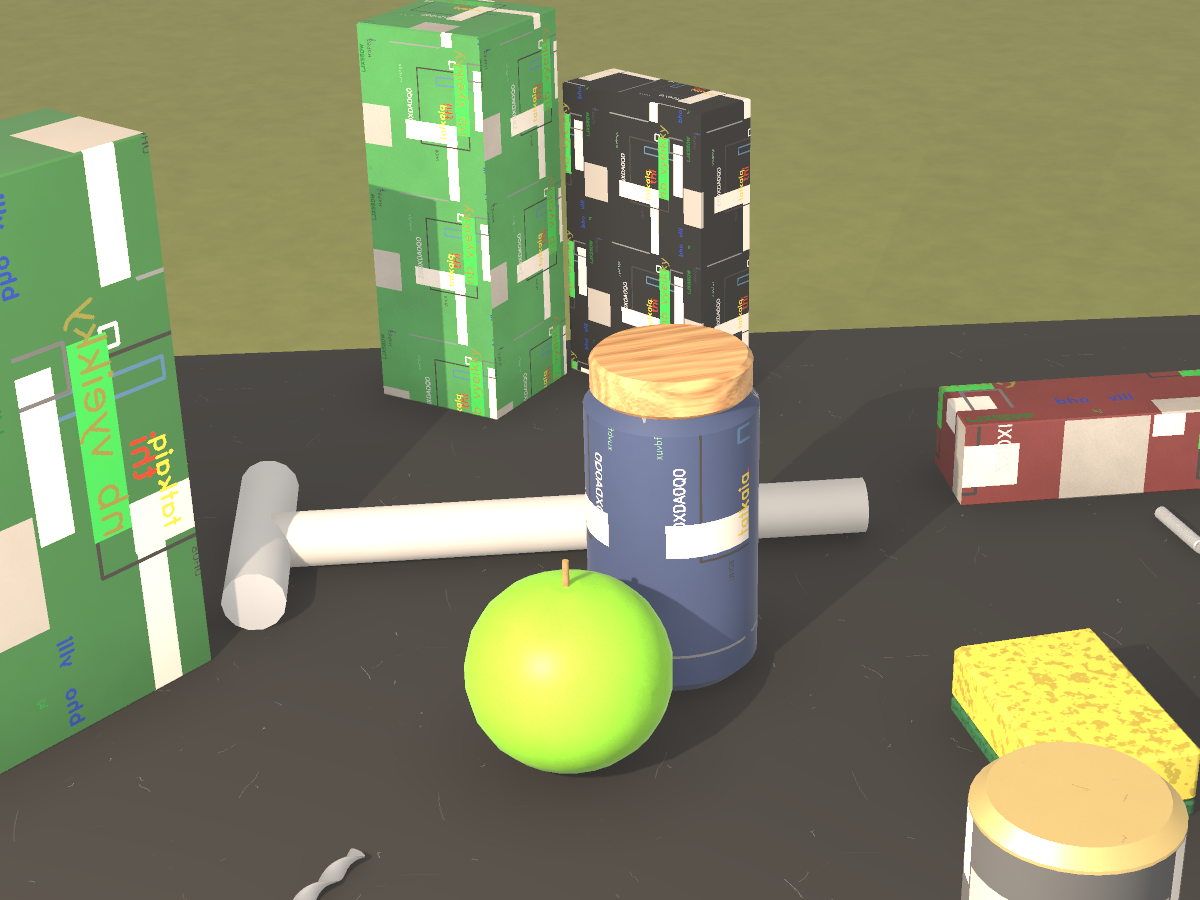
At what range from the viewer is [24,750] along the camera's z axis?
0.755m

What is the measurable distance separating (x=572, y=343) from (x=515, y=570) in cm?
22.8

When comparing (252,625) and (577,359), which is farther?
(577,359)

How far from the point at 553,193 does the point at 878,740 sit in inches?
15.31

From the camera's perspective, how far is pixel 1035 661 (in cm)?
75.2

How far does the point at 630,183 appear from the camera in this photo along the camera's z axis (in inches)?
39.83

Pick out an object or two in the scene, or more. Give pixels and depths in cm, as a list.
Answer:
- jar (678, 487): 74.7 cm
- box (655, 207): 100.5 cm

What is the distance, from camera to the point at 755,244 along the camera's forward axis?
3.186 metres

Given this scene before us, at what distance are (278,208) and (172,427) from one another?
2.693 meters

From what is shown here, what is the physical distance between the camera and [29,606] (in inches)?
29.10

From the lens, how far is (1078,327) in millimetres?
1127

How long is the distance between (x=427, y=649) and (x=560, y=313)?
28.9cm

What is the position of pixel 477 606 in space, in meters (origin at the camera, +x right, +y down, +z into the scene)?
(-0.052, 0.067, 0.856)

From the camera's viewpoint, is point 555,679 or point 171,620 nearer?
point 555,679

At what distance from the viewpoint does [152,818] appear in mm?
722

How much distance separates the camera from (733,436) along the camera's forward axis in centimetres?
74.8

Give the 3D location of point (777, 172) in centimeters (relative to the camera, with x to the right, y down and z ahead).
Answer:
(31.1, -48.7, 352.6)

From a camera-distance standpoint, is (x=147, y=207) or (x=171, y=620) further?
(x=171, y=620)
